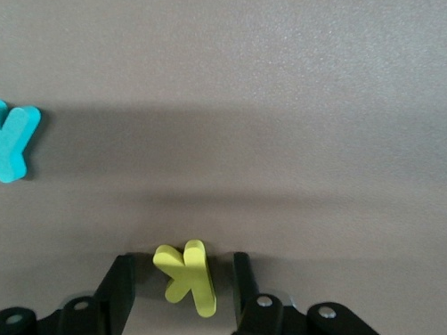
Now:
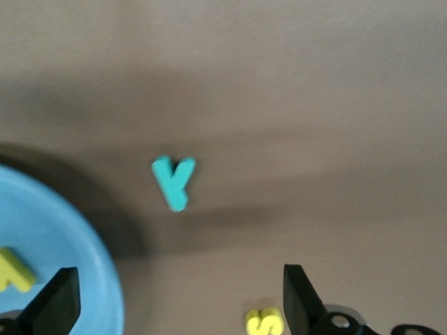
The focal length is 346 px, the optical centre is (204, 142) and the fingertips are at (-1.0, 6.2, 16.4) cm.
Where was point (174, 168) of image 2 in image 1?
[5, 116]
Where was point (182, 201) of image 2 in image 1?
[15, 169]
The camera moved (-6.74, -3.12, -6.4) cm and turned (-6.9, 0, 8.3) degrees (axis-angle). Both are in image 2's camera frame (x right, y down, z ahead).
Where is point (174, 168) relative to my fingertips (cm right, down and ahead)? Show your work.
Same point in image 1: (5, 116)
Lens distortion: small
Corrected for the turn = (5, 116) rotated by (6.9, 0, -8.3) degrees = (-2, 103)
Shift in x = -2 - 174 = -176 px
Pixels from centre = -2 - 204 = -206 px
Depth = (focal length · move right - pixels from centre · move ahead) / shift = (346 · (-6.74) - (-206) · (-6.4)) / (-176) = (-2332.04 - 1318.4) / (-176) = -3650.44 / (-176) = 20.7 cm
Right of the camera = (x - centre x) · depth / focal length = (174 - 204) · 20.7 / 346 = -1.8 cm
Down from the camera = (y - centre y) · depth / focal length = (168 - 142) · 20.7 / 346 = 1.6 cm
From the fingertips = (right, down, depth) - fingertips = (-1.8, 1.6, 20.7) - (-1.0, 6.2, 16.4) = (-0.8, -4.6, 4.3) cm
Between the fingers? no
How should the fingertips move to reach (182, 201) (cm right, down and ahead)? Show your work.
Same point in image 1: (15, 169)
Lens distortion: small
Corrected for the turn = (15, 169) rotated by (6.9, 0, -8.3) degrees = (19, 154)
Shift in x = 19 - 182 = -163 px
Pixels from centre = 19 - 204 = -185 px
Depth = (focal length · move right - pixels from centre · move ahead) / shift = (346 · (-6.74) - (-185) · (-6.4)) / (-163) = (-2332.04 - 1184) / (-163) = -3516.04 / (-163) = 21.6 cm
Right of the camera = (x - centre x) · depth / focal length = (182 - 204) · 21.6 / 346 = -1.4 cm
Down from the camera = (y - centre y) · depth / focal length = (201 - 142) · 21.6 / 346 = 3.7 cm
From the fingertips = (right, down, depth) - fingertips = (-1.4, 3.7, 21.6) - (-1.0, 6.2, 16.4) = (-0.4, -2.5, 5.2) cm
Between the fingers? no
